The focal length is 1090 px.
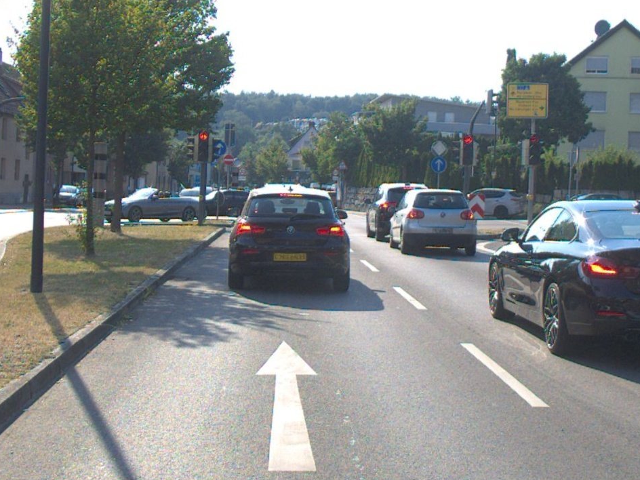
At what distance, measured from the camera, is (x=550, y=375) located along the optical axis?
9.05 metres

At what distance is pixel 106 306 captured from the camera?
1195cm

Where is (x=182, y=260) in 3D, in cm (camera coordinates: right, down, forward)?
(-252, 36, 2001)

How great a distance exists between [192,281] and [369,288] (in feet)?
9.04

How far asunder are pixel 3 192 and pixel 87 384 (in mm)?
69875

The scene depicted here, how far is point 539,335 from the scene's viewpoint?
11558 millimetres

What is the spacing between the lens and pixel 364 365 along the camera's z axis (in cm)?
937

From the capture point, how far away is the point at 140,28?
739 inches

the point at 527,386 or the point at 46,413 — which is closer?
the point at 46,413

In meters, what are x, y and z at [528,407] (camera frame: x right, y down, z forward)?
(1.45, 1.10, 7.70)

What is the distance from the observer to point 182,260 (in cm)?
1987

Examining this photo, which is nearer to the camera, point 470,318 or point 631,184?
point 470,318

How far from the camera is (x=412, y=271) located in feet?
65.5

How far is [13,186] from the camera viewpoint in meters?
77.4

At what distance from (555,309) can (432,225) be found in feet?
48.3

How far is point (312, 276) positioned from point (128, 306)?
385 cm

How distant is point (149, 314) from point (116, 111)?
22.3ft

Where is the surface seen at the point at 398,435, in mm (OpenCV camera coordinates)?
(482, 1138, 6770)

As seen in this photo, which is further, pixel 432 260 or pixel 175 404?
pixel 432 260

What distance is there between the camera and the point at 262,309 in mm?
13336

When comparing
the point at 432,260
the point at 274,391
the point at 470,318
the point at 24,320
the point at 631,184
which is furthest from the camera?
the point at 631,184

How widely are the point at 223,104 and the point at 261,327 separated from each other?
18700 millimetres

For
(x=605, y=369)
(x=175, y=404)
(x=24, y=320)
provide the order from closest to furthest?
1. (x=175, y=404)
2. (x=605, y=369)
3. (x=24, y=320)
